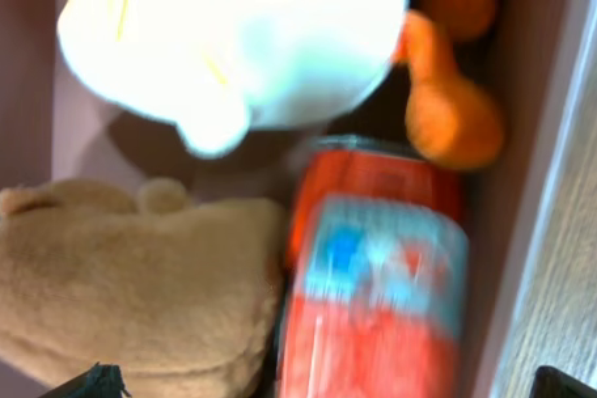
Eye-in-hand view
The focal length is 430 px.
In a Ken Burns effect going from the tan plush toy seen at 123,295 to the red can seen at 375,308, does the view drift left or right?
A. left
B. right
B. right
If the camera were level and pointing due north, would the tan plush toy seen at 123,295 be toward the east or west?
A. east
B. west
B. west
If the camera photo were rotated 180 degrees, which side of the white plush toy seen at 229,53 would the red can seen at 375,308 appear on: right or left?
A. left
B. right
A. left
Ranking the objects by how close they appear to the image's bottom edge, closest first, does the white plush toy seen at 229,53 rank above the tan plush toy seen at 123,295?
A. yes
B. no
B. no
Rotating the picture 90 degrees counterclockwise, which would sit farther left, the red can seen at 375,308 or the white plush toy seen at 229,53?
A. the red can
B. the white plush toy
B. the white plush toy
